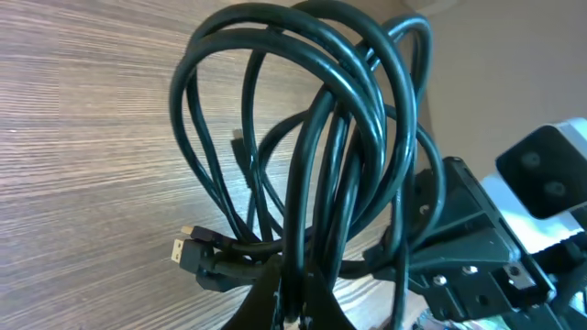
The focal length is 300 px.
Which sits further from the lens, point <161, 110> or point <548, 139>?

point <161, 110>

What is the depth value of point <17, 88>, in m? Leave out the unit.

0.223

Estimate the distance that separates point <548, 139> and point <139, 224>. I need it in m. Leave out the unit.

0.308

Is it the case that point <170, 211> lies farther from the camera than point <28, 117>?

Yes

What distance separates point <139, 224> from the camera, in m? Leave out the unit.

0.274

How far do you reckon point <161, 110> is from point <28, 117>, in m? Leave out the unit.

0.104

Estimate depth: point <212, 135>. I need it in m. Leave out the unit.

0.339

